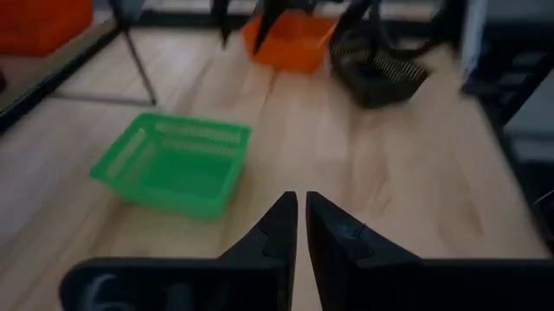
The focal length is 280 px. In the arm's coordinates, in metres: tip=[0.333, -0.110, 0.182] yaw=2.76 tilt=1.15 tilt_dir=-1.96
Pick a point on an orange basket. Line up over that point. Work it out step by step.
Orange basket: at (293, 48)
Spot straight below the gripper: below the image
Offset right in the image ≈ 0.015 m
Offset up in the image ≈ 0.421 m
Image right, in the arm's axes = (cos(yaw), sin(yaw)) = (cos(2.76), sin(2.76)) = (-0.928, 0.372)
Image up, in the arm's axes = (-sin(yaw), cos(yaw)) = (-0.372, -0.928)
Move = offset right × image right + offset up × image up = 0.015 × (-0.928, 0.372) + 0.421 × (-0.372, -0.928) = (-0.171, -0.385) m
Target = tip + move = (0.333, -0.110) + (-0.171, -0.385) = (0.162, -0.495) m
Distance to move = √((-0.171)² + (-0.385)²) = 0.421 m
Lined up to begin with (within 0.02 m)? 0.421 ≥ 0.02, so no
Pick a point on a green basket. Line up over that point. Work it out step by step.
Green basket: at (170, 165)
Spot straight below the gripper: below the image
Offset right in the image ≈ -0.156 m
Offset up in the image ≈ 0.204 m
Image right, in the arm's axes = (cos(yaw), sin(yaw)) = (cos(2.76), sin(2.76)) = (-0.928, 0.372)
Image up, in the arm's axes = (-sin(yaw), cos(yaw)) = (-0.372, -0.928)
Move = offset right × image right + offset up × image up = -0.156 × (-0.928, 0.372) + 0.204 × (-0.372, -0.928) = (0.069, -0.247) m
Target = tip + move = (0.333, -0.110) + (0.069, -0.247) = (0.402, -0.357) m
Distance to move = √(0.069² + (-0.247)²) = 0.256 m
Lined up to begin with (within 0.02 m)? 0.256 ≥ 0.02, so no
